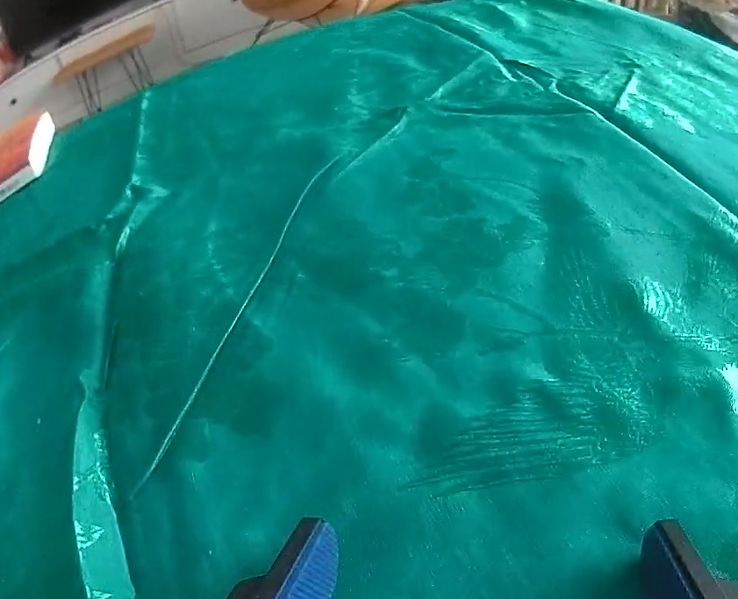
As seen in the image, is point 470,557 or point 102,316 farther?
point 102,316

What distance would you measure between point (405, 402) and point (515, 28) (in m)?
0.306

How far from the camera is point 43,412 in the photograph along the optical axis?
0.209m

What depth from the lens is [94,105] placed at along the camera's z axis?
233.6 cm

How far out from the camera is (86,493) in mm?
166

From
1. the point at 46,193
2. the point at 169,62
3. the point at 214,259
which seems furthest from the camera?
the point at 169,62

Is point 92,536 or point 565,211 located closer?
point 92,536

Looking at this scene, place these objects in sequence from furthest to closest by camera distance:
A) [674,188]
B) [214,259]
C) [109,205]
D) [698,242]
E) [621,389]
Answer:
[109,205]
[214,259]
[674,188]
[698,242]
[621,389]

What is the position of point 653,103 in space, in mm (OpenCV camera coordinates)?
(144, -112, 249)

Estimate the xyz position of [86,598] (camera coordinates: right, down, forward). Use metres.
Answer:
(-0.097, 0.089, 0.139)

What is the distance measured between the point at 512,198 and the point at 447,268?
0.047 metres

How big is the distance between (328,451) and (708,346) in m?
0.125

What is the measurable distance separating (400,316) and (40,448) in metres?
0.162

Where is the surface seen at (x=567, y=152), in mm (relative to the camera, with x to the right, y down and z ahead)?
(87, -70, 231)

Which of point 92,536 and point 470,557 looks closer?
point 470,557

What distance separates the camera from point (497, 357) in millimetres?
166

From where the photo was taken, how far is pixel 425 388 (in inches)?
6.52

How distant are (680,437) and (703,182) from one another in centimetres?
12.7

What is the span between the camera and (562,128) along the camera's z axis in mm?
245

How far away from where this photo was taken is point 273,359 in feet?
0.617

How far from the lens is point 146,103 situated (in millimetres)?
418

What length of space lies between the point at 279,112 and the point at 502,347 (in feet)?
0.754

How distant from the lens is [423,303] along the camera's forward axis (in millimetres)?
189
